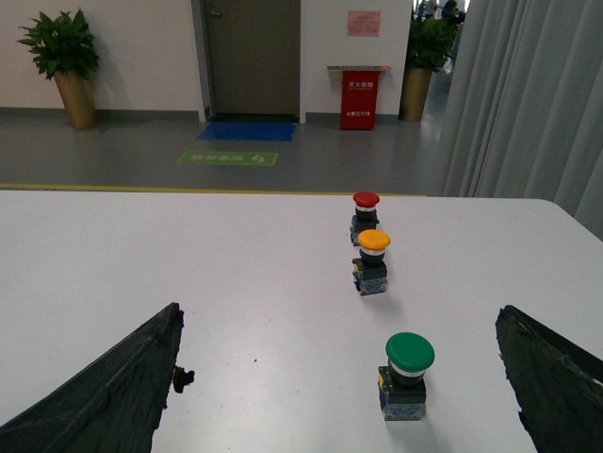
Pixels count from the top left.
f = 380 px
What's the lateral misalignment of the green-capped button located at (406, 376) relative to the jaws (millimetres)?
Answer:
I'd say 72 millimetres right.
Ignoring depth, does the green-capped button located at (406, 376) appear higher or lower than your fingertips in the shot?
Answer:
The green-capped button located at (406, 376) is lower in the shot.
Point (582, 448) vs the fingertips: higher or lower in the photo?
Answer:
In the photo, point (582, 448) appears lower than the fingertips.
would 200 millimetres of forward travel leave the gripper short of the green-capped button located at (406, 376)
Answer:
No.
